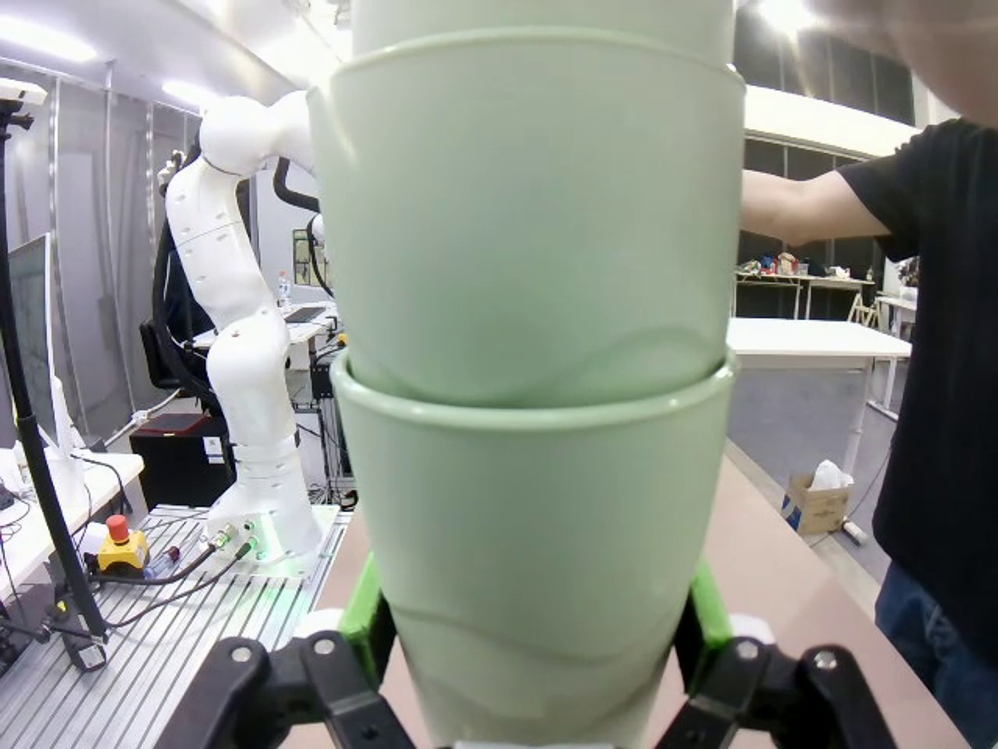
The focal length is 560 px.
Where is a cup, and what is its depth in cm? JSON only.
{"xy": [538, 534], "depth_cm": 7.5}
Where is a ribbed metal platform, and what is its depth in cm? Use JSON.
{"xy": [127, 702], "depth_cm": 52.0}
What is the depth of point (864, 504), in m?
2.51
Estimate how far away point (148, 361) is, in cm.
250.4
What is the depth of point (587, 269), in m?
0.06
